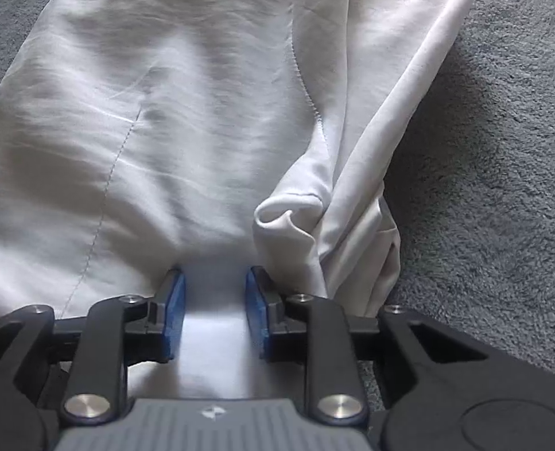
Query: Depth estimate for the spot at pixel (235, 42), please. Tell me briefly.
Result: I'd estimate 15.8cm.
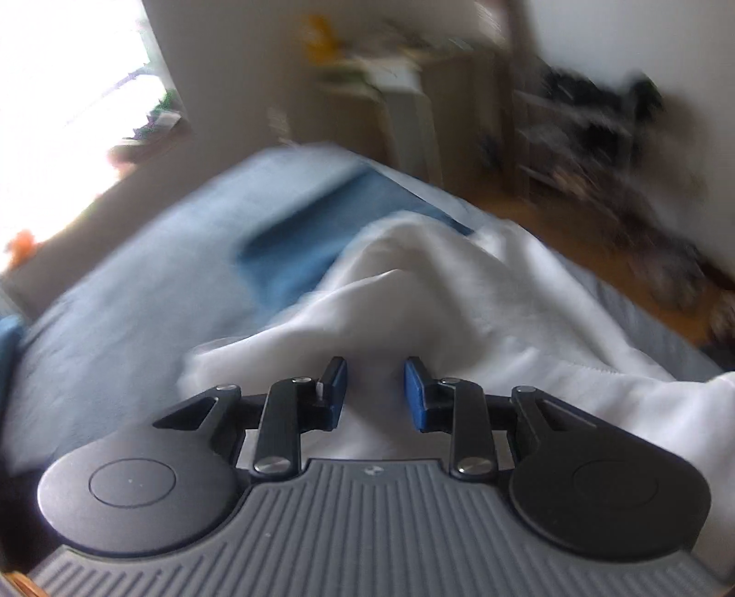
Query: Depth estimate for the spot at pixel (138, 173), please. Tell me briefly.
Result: I'd estimate 134.8cm.
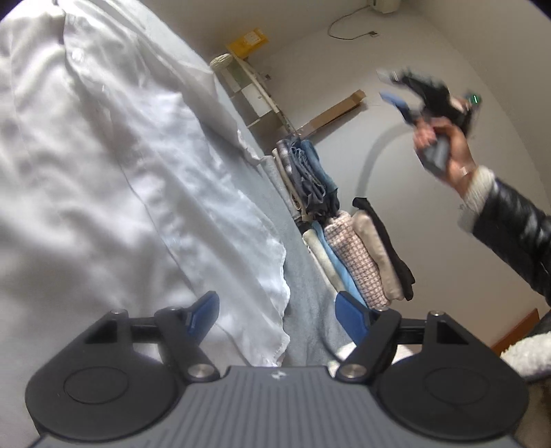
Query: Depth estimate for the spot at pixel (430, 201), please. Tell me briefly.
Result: I'd estimate 164.9cm.
